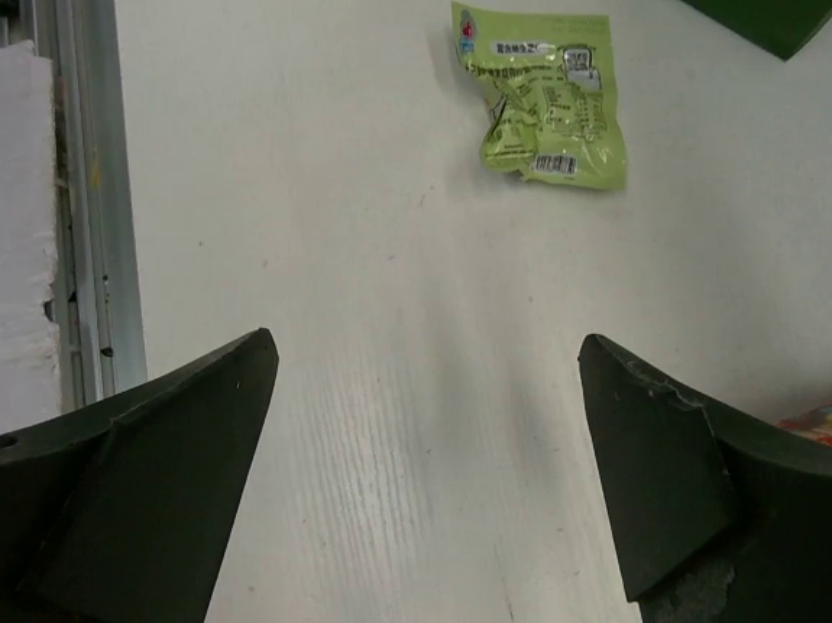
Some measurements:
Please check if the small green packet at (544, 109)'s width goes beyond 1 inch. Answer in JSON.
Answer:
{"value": true}
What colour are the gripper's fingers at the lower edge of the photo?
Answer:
Black
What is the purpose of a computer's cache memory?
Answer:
Cache memory stores frequently used data so that the processor can access it more quickly.
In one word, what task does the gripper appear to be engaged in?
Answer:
Grasping
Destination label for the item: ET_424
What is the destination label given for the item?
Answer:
The destination label for the item is ET_424.
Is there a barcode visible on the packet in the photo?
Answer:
Yes, a barcode is visible on the packet.
